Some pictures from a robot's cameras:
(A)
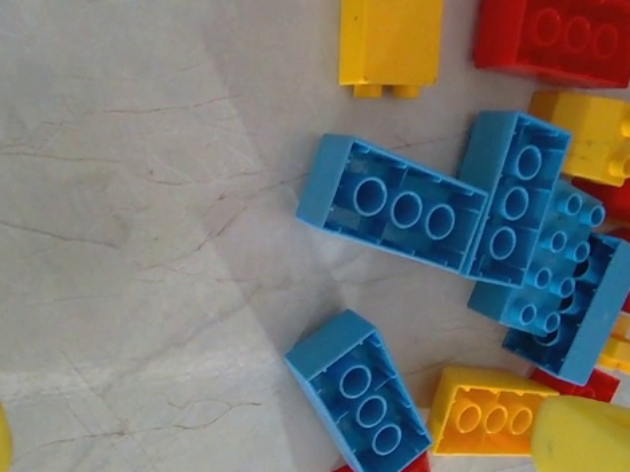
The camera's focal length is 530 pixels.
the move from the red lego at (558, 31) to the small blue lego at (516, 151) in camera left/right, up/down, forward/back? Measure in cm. Left 1.3 centimetres, down 4.3 centimetres, forward 0.6 centimetres
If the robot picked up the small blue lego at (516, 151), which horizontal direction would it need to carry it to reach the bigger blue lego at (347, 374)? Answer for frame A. Left
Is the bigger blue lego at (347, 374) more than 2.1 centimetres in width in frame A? Yep
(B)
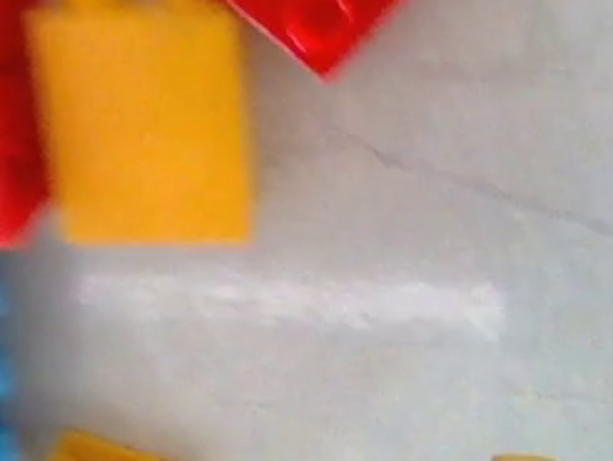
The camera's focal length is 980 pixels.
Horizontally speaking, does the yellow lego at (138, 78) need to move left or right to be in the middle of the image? Right
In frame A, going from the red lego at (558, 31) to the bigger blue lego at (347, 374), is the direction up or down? Down
